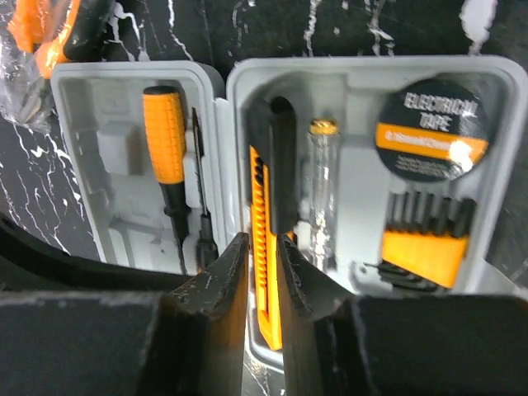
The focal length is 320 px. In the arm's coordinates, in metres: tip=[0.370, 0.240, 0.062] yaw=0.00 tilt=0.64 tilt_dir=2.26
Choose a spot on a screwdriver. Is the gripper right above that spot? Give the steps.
Screwdriver: at (162, 105)
Spot straight below the gripper: (285, 220)
Error right in the image ≈ -0.071 m
Error up in the image ≈ 0.058 m
Image right, in the arm's axes = (cos(yaw), sin(yaw)) = (cos(0.00), sin(0.00)) = (1.000, 0.000)
Image up, in the arm's axes = (-sin(yaw), cos(yaw)) = (0.000, 1.000)
Move = error right · image right + error up · image up = -0.071 · (1.000, 0.000) + 0.058 · (0.000, 1.000) = (-0.071, 0.058) m
Target = tip + move = (0.370, 0.240) + (-0.071, 0.058) = (0.299, 0.298) m
Distance to move = √((-0.071)² + 0.058²) = 0.092 m
Lined up (within 0.02 m)? 0.092 ≥ 0.02, so no
